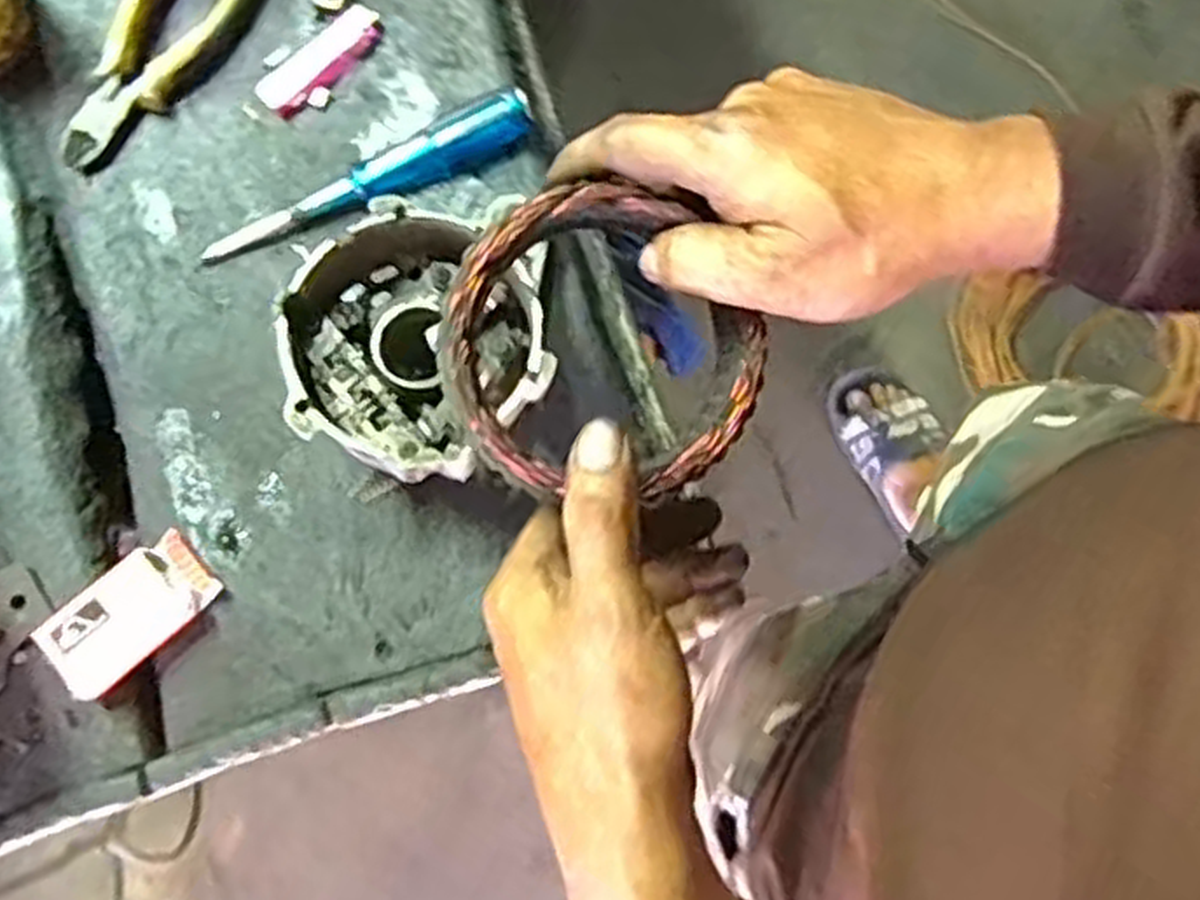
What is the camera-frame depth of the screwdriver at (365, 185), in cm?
56.3
